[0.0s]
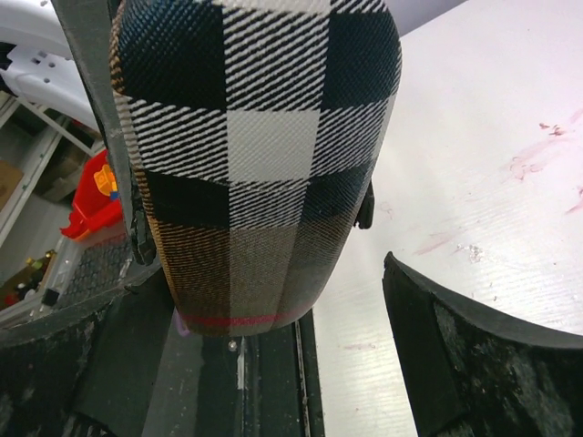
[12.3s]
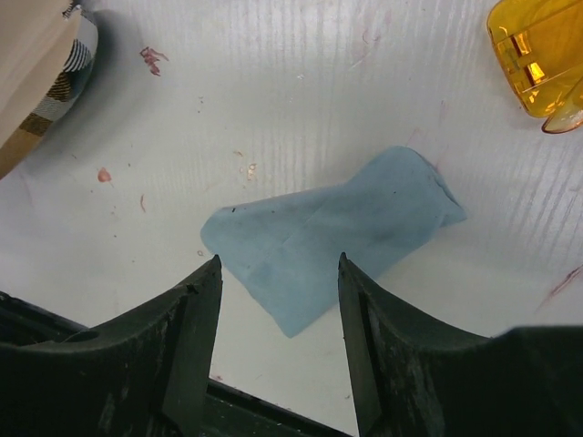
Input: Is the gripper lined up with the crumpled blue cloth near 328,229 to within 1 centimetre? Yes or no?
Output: no
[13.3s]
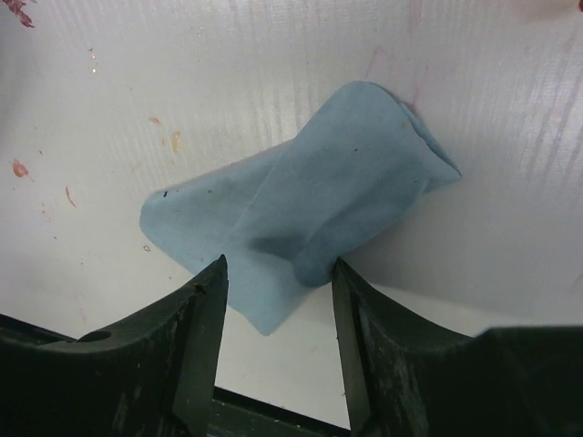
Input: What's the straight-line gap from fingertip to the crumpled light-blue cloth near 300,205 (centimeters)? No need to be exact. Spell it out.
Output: three centimetres
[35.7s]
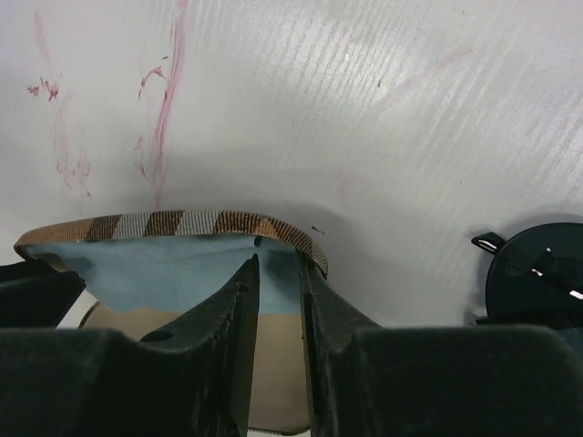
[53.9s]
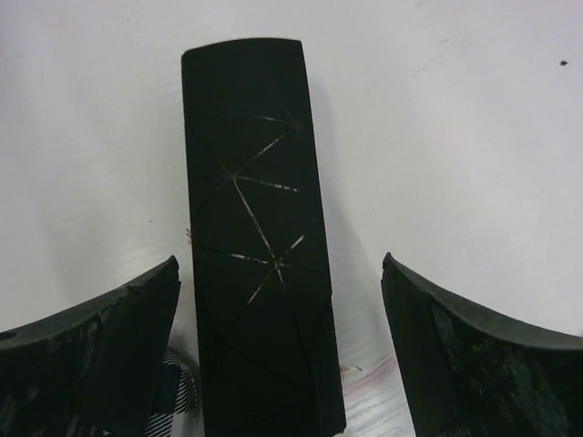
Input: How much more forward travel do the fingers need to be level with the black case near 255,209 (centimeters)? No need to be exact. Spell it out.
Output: one centimetre
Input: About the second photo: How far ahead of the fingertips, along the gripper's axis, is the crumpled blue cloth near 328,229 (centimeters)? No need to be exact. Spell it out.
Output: four centimetres
